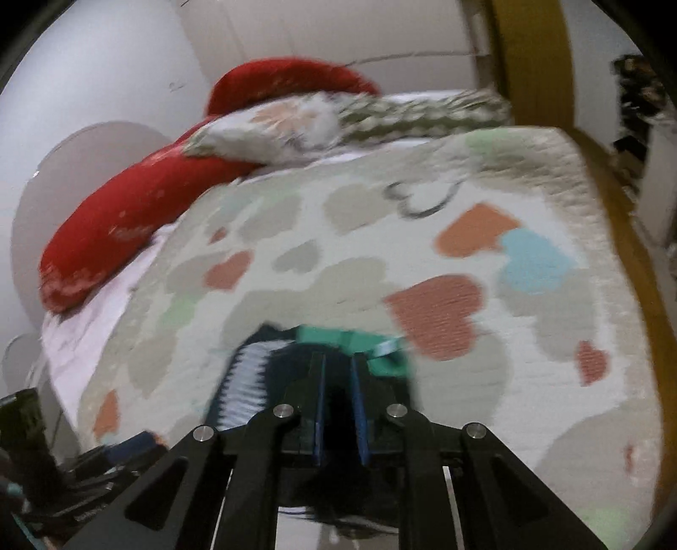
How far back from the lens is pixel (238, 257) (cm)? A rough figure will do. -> 39
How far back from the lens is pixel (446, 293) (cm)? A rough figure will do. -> 23
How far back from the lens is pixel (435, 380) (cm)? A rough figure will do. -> 19
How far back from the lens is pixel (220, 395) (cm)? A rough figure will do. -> 18
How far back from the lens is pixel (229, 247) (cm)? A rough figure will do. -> 42
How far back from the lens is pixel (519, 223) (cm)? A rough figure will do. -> 24
